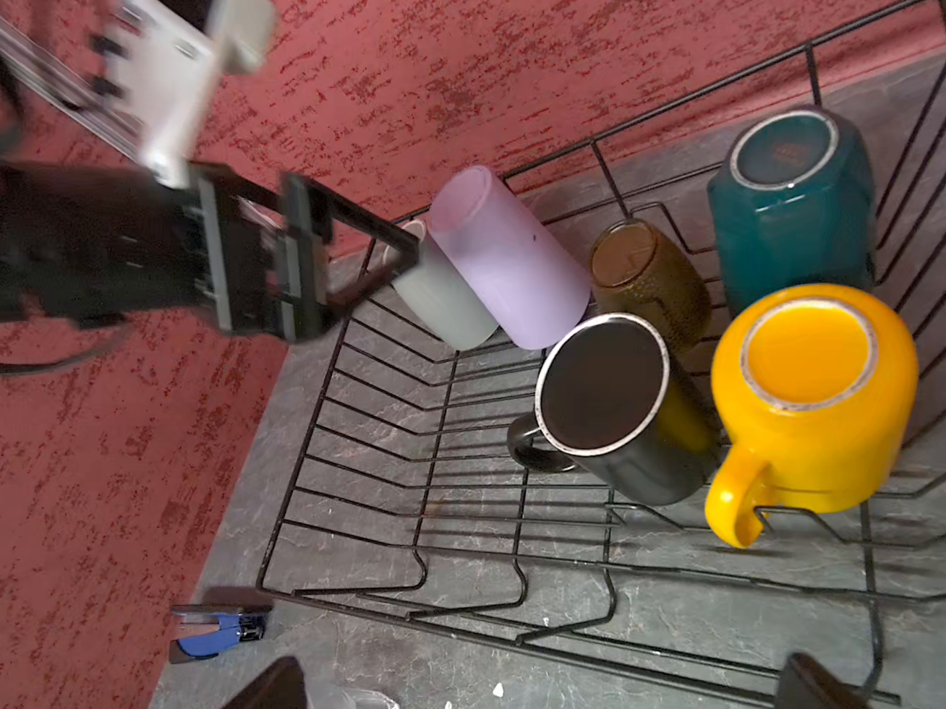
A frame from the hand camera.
Operator: Rotate this picture by 180°. Which side is the yellow mug seen at (814,370) on relative to the black mug seen at (625,421), right or left?
Options: right | left
Robot: left
Operator: If a divider were set up midway between the black mug seen at (625,421) and the yellow mug seen at (814,370), which compartment would the yellow mug seen at (814,370) end up in, from the camera's view: right or left?
Options: left | right
Robot: right
